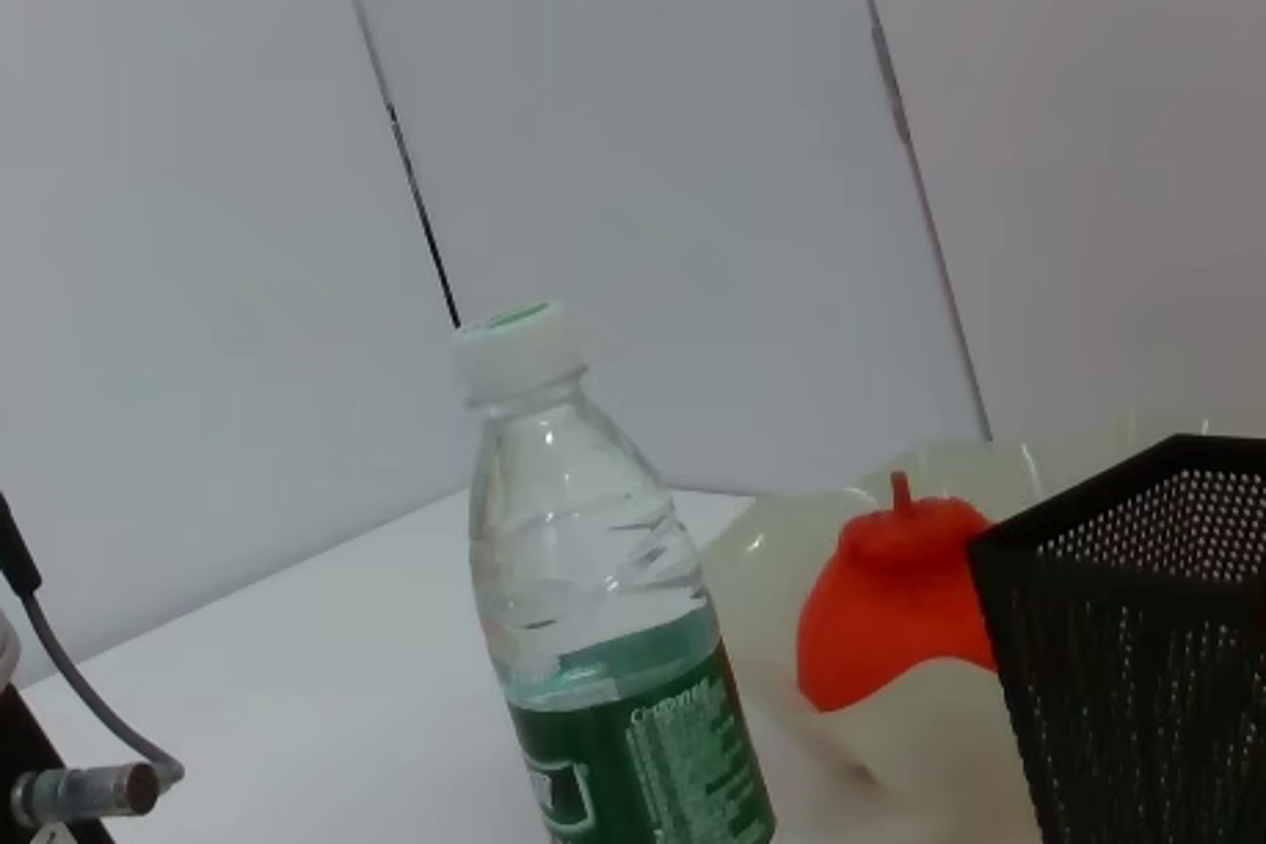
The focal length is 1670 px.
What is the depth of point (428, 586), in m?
0.849
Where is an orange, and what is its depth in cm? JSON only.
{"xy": [892, 602], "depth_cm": 50.6}
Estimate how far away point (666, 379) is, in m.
0.864
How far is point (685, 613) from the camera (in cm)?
42.0
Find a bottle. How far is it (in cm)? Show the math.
Location: (624, 696)
Opposite edges: (498, 678), (715, 615)
Size in the image = √((715 − 498)² + (678 − 615)²) = 226 px
True size ≈ 5.8 cm
Depth = focal length × true size / size in the image = 1670 × 5.8 / 226 = 42.9 cm
